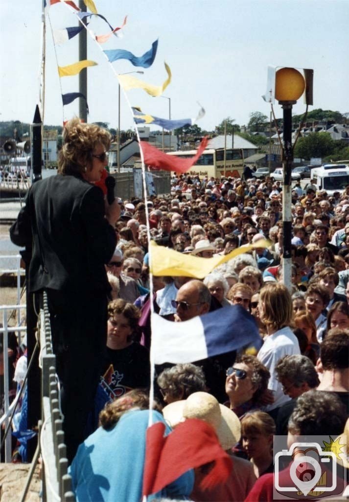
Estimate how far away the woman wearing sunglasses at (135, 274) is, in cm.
701.2
